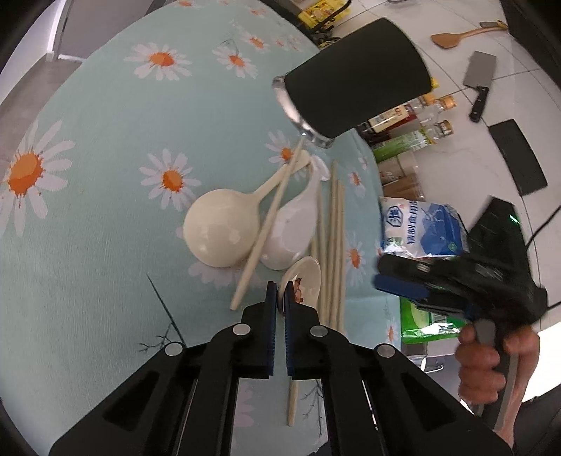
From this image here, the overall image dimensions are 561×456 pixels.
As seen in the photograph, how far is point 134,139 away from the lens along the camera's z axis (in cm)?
9.2

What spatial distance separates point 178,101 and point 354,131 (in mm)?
379

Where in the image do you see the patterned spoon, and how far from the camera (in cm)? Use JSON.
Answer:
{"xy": [305, 277], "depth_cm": 13.9}

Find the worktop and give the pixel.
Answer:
[88, 175]

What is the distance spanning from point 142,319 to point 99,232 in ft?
0.15

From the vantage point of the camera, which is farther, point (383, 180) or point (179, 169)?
point (383, 180)

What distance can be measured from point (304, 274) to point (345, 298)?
0.294ft

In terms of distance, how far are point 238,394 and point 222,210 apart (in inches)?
4.18

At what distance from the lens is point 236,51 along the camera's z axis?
0.18 metres

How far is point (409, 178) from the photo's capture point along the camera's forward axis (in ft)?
1.17

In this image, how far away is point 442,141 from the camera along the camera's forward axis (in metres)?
0.36

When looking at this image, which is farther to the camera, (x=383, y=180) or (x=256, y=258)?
(x=383, y=180)

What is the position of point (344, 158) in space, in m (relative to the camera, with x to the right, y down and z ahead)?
(0.094, -0.113, 0.300)

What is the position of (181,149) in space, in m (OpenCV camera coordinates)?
(-0.061, -0.052, 0.115)

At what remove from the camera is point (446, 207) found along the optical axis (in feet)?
1.10

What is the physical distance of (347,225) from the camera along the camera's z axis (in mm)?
244

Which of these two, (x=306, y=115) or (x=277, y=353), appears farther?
(x=306, y=115)

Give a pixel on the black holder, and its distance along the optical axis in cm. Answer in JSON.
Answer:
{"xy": [354, 81], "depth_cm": 17.0}

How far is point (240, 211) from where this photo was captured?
12.0 cm

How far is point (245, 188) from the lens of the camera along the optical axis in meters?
0.14
